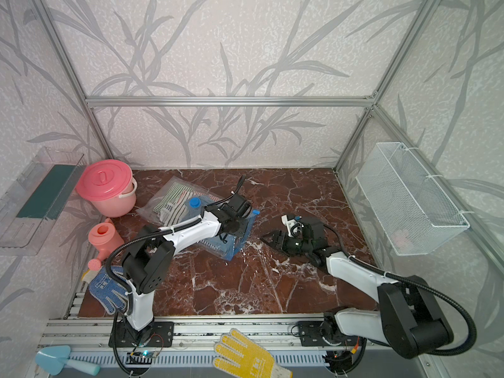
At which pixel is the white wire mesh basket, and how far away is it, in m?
(411, 218), 0.788 m
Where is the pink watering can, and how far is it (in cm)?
(105, 235), 85.6 cm
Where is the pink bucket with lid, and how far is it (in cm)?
(110, 185), 91.4 cm
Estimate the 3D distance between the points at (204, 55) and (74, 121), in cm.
57.1
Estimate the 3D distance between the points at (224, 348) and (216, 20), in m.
1.052
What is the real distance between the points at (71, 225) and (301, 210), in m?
0.976
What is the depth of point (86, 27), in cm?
77.3
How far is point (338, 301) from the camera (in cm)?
81.8
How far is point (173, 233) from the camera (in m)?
0.529
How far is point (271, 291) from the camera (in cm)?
84.1
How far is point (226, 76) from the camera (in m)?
0.905
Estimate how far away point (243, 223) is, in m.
0.822
